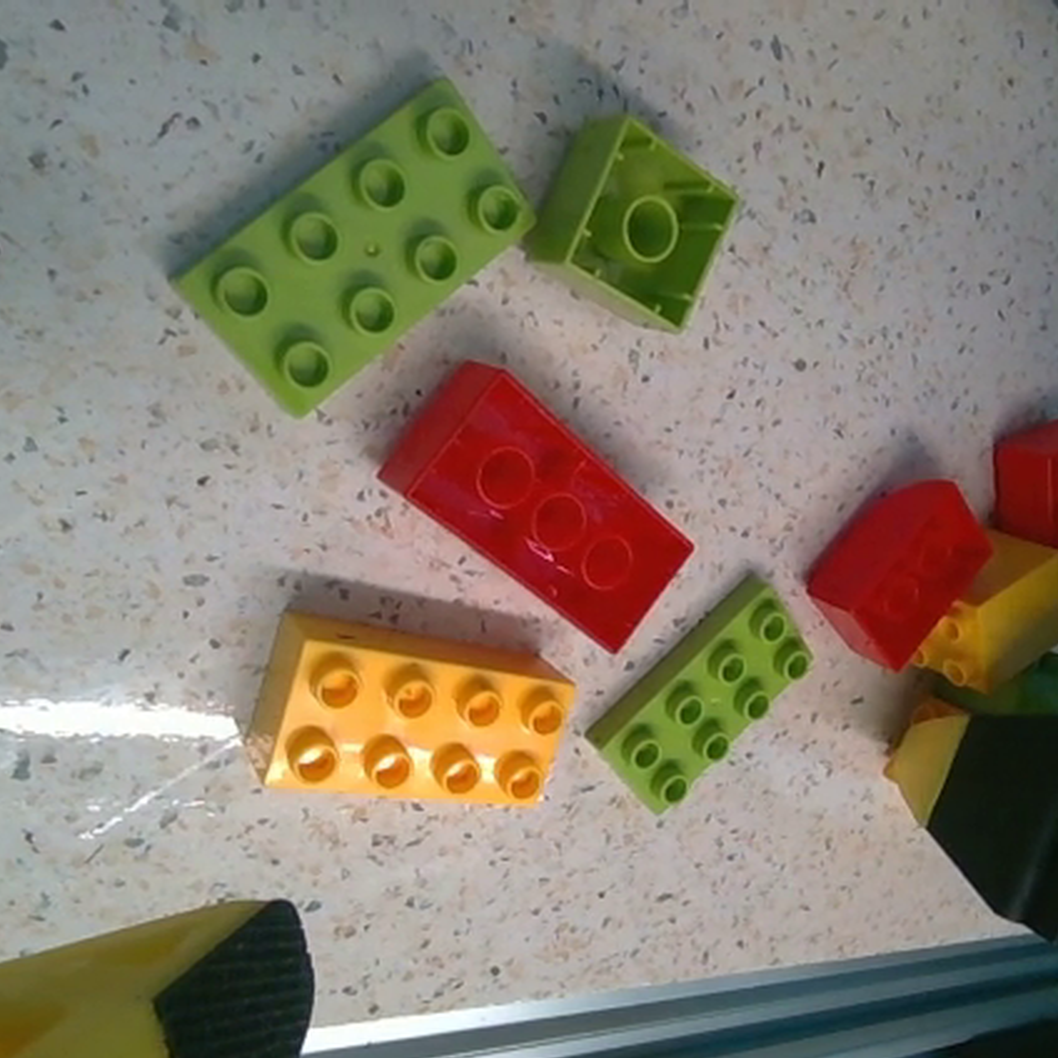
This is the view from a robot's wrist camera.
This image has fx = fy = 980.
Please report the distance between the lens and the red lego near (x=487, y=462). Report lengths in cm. Roughly 19.4 centimetres
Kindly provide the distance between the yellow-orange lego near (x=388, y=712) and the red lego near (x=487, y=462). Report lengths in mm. Roughly 56 millimetres
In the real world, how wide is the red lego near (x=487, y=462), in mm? Roughly 31 millimetres
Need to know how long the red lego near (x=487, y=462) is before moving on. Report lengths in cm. Roughly 6.6 centimetres
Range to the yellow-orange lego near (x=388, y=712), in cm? Roughly 20.1 centimetres
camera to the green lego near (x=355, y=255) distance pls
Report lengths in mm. Roughly 180 millimetres
